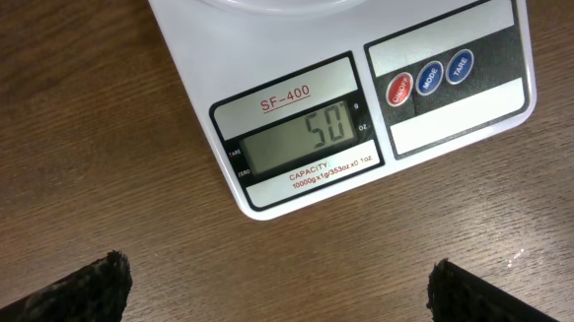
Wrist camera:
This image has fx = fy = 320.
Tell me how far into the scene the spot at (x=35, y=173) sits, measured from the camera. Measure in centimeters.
16.9

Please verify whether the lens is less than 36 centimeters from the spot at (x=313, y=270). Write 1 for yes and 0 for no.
1

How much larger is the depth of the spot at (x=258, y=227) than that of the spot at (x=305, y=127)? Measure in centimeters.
2.7

